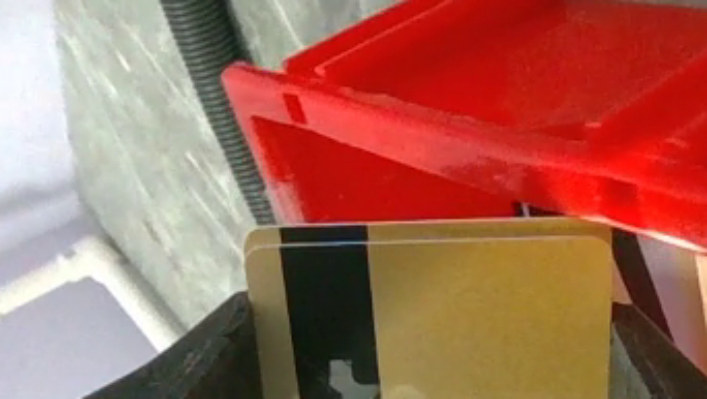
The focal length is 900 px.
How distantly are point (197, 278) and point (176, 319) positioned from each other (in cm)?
18.5

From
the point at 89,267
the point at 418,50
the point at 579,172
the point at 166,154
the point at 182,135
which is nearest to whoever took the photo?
the point at 579,172

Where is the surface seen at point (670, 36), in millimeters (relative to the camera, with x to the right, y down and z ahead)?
(65, -33, 176)

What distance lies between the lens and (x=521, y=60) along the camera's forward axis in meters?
0.184

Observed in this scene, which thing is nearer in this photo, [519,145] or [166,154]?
[519,145]

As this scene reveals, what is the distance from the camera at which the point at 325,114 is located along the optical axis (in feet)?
0.605

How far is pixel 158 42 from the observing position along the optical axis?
507 millimetres

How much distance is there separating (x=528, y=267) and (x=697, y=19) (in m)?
0.084

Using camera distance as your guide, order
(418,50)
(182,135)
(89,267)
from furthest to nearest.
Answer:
(89,267) → (182,135) → (418,50)

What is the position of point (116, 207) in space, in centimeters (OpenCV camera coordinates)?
(-20.9, 0.7, 84.3)

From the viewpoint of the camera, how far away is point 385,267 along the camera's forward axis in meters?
0.133

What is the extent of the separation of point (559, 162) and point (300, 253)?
4.0 centimetres

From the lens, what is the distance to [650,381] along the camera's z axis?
0.334 feet

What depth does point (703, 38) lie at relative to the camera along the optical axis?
0.171m

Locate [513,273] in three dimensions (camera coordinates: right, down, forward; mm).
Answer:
(24, 11, 130)

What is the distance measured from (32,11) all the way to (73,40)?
1.33 inches

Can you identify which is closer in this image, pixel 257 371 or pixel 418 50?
pixel 257 371

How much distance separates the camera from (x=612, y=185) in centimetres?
11.9

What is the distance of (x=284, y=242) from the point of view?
0.134 meters

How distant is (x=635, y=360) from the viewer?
0.357 ft

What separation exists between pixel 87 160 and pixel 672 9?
714mm

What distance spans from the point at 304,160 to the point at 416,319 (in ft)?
0.291

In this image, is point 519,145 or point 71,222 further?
point 71,222
